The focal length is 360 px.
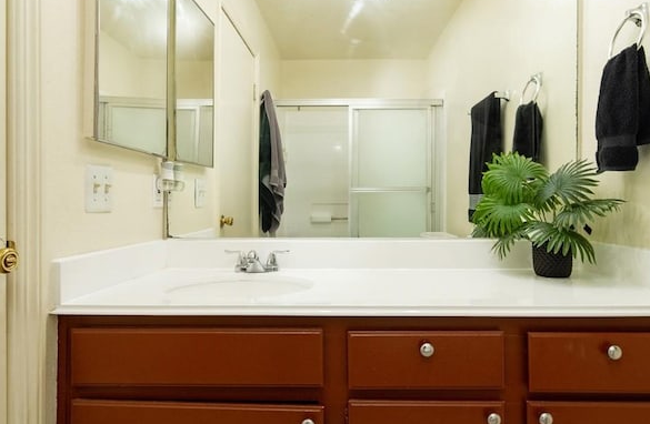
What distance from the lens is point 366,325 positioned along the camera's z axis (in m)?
0.80

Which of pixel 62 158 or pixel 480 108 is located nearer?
pixel 62 158

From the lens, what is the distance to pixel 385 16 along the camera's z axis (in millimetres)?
1328

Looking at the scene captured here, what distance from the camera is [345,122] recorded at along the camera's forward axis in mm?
1342

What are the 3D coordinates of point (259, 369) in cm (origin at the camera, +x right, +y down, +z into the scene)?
(-14, 34, 79)

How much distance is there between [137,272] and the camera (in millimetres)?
1137

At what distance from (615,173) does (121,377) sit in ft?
4.76

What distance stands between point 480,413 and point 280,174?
3.11 feet

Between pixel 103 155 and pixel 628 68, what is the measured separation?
4.66 ft

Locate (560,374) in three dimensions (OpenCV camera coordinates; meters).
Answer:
(0.50, 0.35, 0.77)

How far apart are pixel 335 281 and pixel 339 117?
0.61m

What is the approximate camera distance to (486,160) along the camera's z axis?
1310mm

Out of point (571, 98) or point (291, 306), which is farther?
point (571, 98)

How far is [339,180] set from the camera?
1335mm

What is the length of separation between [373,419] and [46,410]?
716 millimetres

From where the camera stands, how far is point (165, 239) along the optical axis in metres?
1.32

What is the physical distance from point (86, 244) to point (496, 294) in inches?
40.9

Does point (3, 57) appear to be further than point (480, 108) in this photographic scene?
No

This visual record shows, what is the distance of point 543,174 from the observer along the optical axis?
115cm

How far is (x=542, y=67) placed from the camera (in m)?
1.32

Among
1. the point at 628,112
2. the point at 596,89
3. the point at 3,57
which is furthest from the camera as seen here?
the point at 596,89

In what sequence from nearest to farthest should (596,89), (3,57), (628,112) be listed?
(3,57) < (628,112) < (596,89)

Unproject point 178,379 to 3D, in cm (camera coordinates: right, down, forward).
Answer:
(-32, 36, 79)
